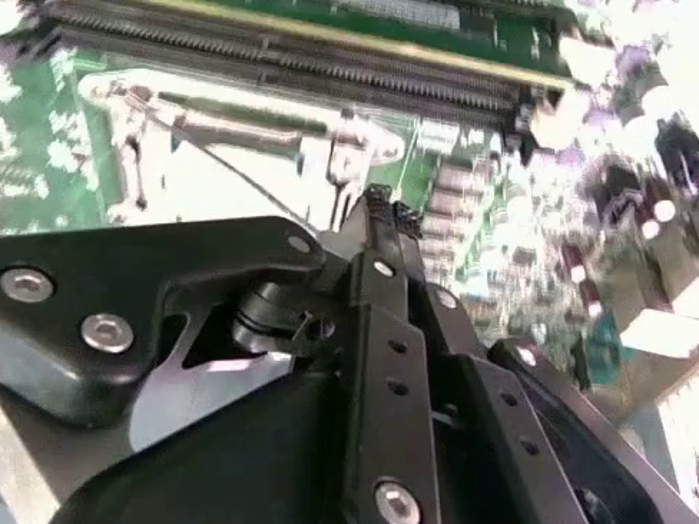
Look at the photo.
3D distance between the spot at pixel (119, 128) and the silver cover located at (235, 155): 4 centimeters
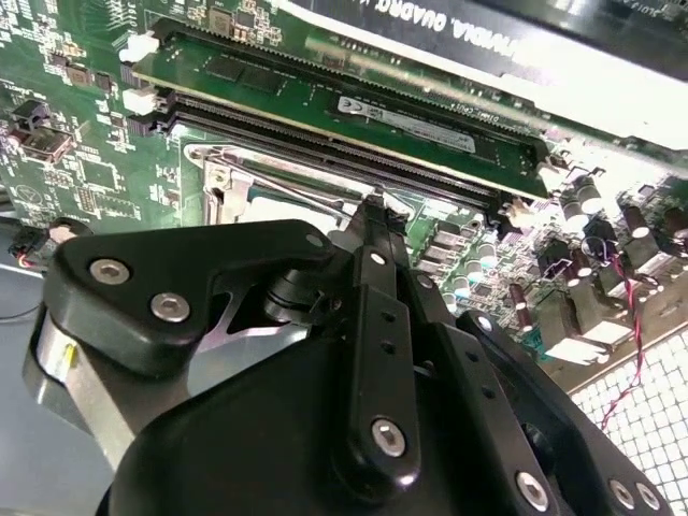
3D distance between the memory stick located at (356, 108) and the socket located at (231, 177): 7 centimeters
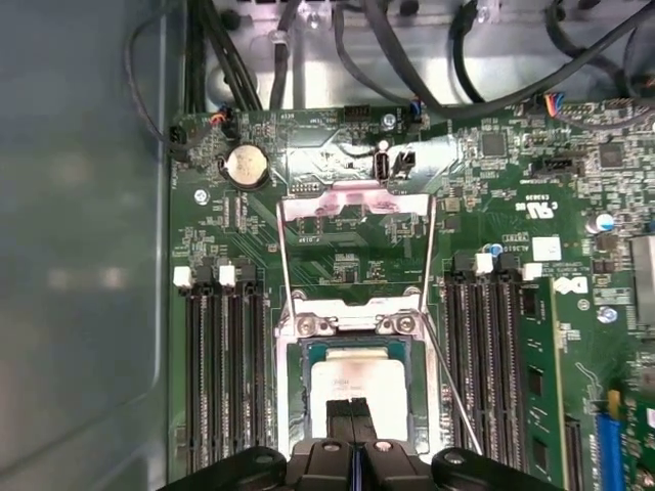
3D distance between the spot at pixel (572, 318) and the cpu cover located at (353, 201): 13 centimeters
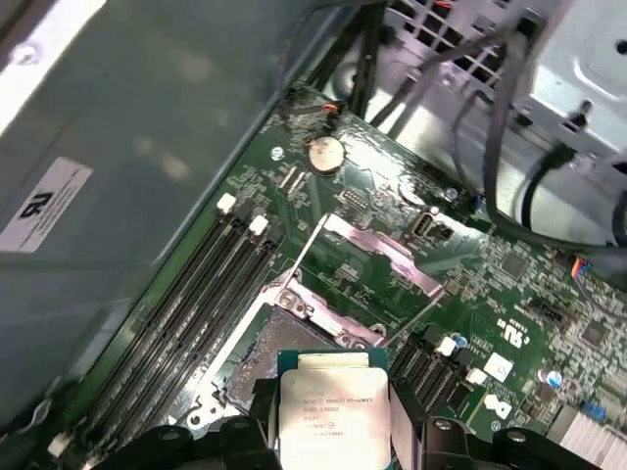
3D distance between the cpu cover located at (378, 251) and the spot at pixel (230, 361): 10 centimeters
